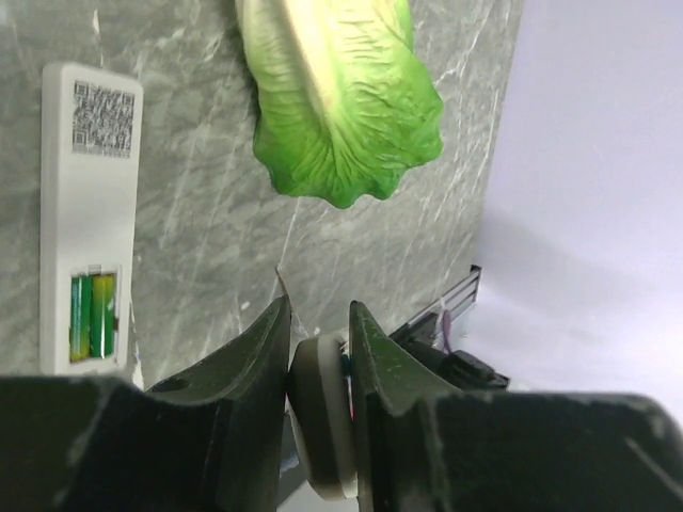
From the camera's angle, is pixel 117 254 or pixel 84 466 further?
pixel 117 254

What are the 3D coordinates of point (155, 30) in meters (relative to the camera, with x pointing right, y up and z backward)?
(-0.093, 0.115, -0.207)

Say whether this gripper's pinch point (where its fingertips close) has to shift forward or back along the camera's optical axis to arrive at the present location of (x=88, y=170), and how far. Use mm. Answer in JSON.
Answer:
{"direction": "forward", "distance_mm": 33}

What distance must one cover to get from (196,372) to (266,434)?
0.025 metres

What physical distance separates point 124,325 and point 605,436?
23.0 cm

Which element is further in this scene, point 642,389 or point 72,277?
point 642,389

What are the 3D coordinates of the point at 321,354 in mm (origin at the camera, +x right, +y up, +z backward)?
(-6, -29, -127)

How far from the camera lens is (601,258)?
653mm

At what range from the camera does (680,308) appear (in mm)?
609

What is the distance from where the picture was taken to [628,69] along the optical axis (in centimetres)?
57.1

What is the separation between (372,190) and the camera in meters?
0.295

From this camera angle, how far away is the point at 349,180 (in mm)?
280

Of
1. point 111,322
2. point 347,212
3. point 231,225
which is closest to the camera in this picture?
point 111,322

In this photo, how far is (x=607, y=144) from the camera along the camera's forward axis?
607 millimetres

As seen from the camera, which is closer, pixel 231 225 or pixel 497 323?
pixel 231 225

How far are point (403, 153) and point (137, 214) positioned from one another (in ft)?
0.531

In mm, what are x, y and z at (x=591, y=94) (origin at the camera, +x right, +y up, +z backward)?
(367, 240, -602)

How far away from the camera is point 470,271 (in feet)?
2.513

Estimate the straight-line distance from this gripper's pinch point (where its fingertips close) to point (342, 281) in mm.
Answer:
264

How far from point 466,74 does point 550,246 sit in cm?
34.1

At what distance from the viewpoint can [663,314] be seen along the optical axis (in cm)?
62.3

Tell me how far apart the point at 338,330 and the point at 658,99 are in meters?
0.536

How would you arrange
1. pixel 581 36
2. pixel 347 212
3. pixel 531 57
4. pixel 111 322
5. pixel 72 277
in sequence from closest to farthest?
pixel 72 277 < pixel 111 322 < pixel 347 212 < pixel 581 36 < pixel 531 57

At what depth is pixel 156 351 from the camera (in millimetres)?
263

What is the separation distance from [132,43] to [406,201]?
0.327m

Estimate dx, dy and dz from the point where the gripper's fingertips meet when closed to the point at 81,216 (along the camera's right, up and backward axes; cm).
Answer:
(-11.0, 3.7, -3.7)

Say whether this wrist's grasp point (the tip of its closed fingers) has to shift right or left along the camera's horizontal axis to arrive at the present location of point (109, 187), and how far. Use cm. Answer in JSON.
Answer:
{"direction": "left", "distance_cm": 10.1}
